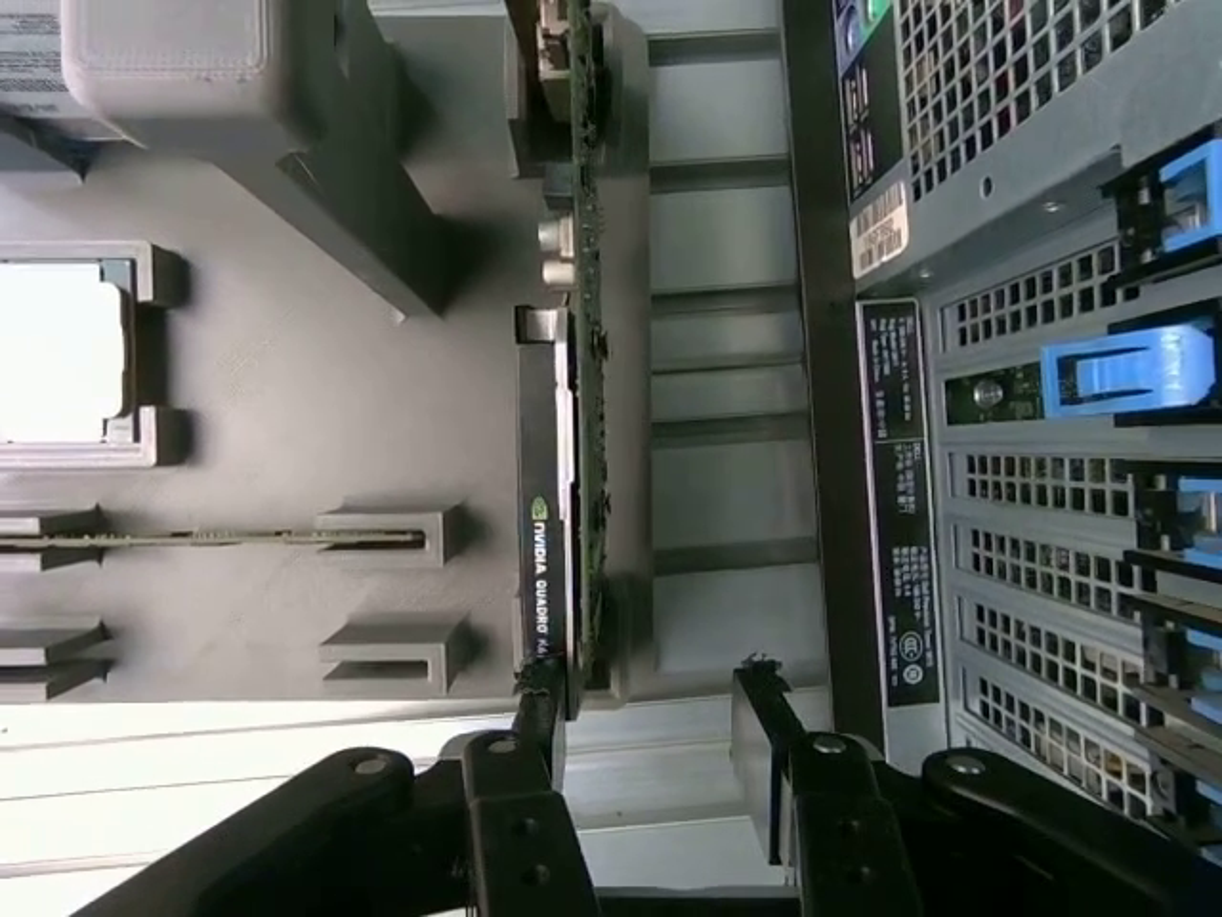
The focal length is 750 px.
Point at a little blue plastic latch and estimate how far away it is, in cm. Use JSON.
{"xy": [1137, 363], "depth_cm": 10.2}
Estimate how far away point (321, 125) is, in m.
0.103
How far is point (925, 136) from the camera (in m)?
0.169
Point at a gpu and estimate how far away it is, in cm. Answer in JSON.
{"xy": [545, 461], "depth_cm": 15.8}
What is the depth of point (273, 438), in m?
0.229
